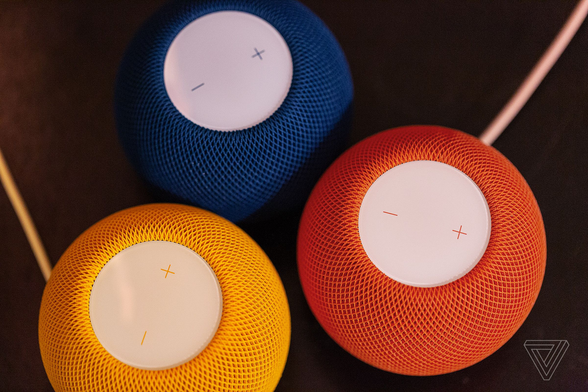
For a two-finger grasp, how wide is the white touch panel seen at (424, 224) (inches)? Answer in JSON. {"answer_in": 2.0}
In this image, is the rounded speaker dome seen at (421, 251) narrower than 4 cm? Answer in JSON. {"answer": false}
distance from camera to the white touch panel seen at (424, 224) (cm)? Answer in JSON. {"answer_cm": 26.0}
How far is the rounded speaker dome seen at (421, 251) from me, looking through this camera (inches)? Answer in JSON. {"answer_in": 10.2}
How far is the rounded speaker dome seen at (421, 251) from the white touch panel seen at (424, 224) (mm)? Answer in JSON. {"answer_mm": 11}
